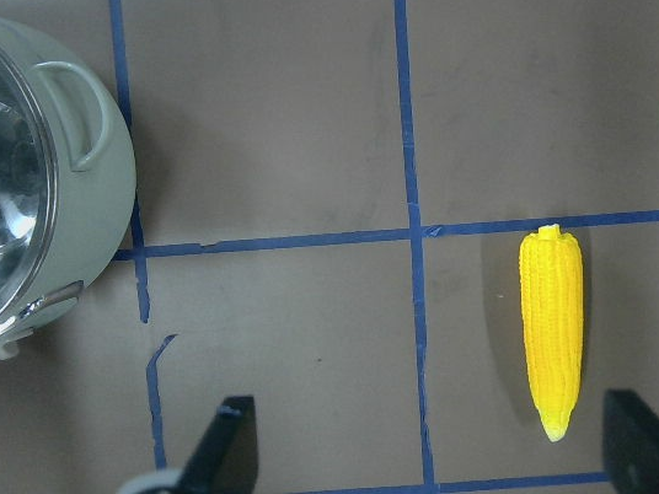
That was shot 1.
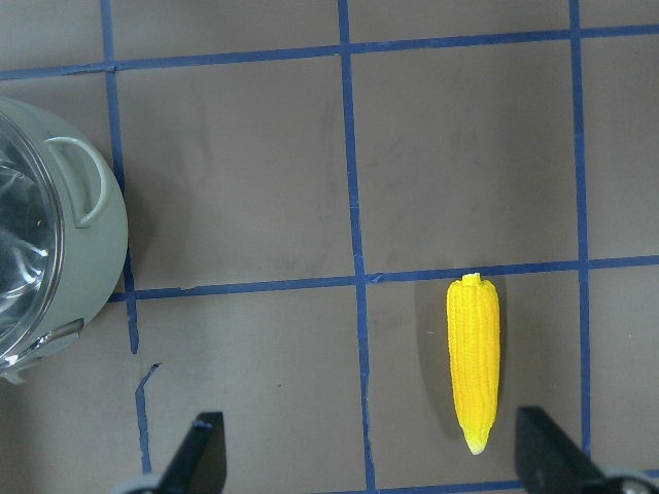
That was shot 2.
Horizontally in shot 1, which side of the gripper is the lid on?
left
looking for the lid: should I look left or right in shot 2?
left
